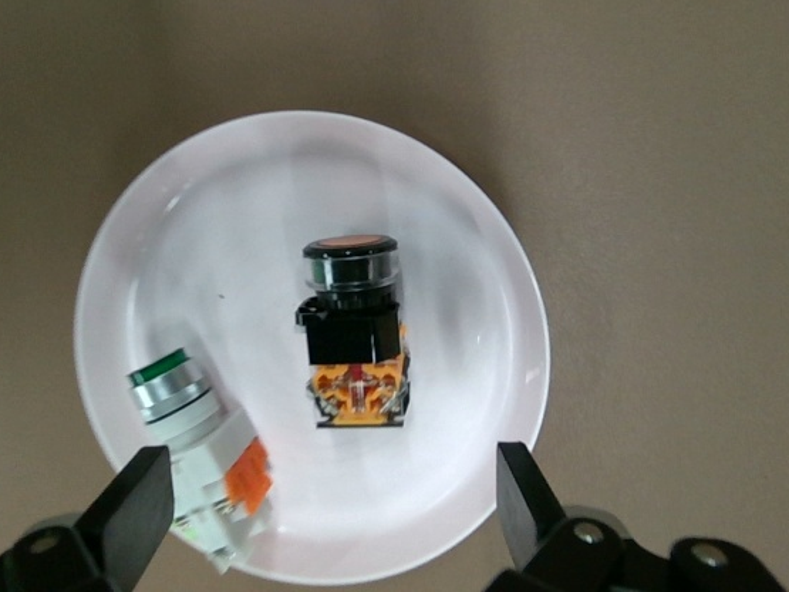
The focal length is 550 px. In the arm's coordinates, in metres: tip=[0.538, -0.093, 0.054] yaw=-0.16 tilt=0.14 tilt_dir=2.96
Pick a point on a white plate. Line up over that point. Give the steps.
White plate: at (194, 268)
Spot straight below the gripper: (351, 411)
Offset right in the image ≈ -0.068 m
Offset up in the image ≈ 0.048 m
Image right, in the arm's axes = (cos(yaw), sin(yaw)) = (cos(-0.16), sin(-0.16)) = (0.987, -0.159)
Image up, in the arm's axes = (-sin(yaw), cos(yaw)) = (0.159, 0.987)
Move = offset right × image right + offset up × image up = -0.068 × (0.987, -0.159) + 0.048 × (0.159, 0.987) = (-0.059, 0.058) m
Target = tip + move = (0.538, -0.093) + (-0.059, 0.058) = (0.479, -0.035) m
Length of the move = √((-0.059)² + 0.058²) = 0.083 m
Already lined up (within 0.02 m)? 0.083 ≥ 0.02, so no
